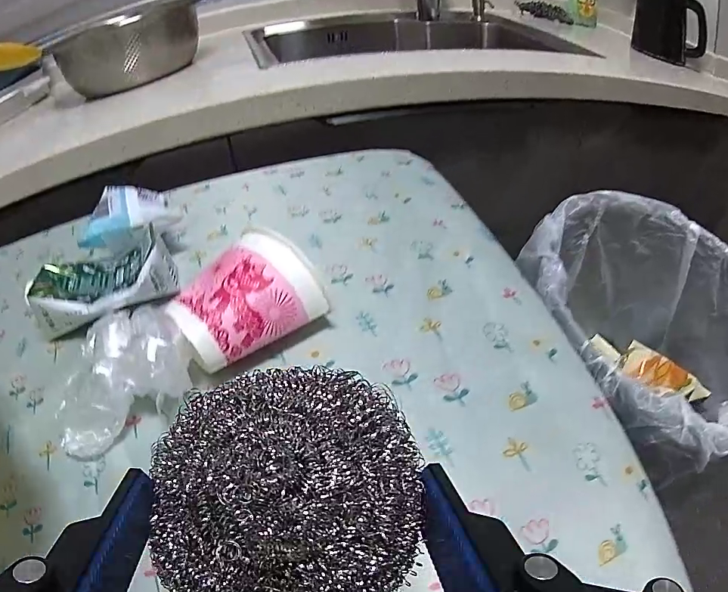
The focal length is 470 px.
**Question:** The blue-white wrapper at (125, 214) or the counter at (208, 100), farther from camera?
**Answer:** The counter.

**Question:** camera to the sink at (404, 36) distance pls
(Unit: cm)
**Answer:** 92.1 centimeters.

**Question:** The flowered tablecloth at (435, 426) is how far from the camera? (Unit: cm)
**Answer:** 24.1 centimeters.

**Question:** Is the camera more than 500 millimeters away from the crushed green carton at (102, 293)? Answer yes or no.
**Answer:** No.

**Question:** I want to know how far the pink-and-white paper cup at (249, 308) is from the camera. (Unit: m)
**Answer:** 0.261 meters.

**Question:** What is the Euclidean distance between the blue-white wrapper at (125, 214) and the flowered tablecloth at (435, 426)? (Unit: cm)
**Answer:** 28.1 centimeters.

